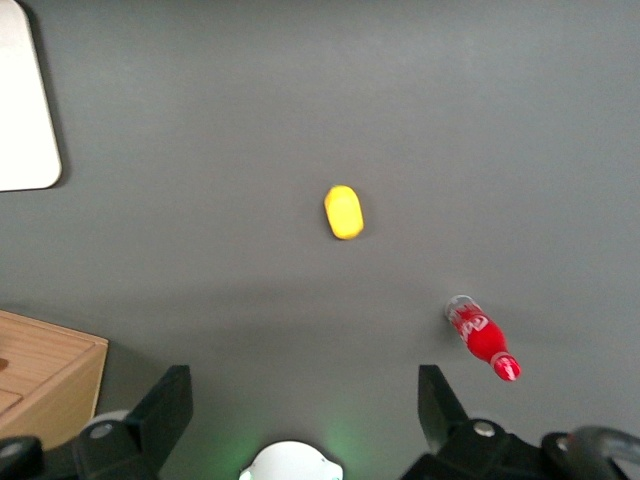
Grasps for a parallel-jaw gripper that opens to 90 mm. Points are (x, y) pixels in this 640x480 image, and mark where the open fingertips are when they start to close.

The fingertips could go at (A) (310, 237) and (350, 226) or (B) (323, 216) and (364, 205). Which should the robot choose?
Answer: B

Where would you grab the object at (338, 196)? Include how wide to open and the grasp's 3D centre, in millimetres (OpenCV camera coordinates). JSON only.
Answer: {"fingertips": [[321, 216], [365, 205]], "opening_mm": 69, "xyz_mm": [28, -44, 586]}

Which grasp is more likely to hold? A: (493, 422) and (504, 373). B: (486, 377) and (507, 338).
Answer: B

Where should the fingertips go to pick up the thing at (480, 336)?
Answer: [[481, 367], [513, 344]]

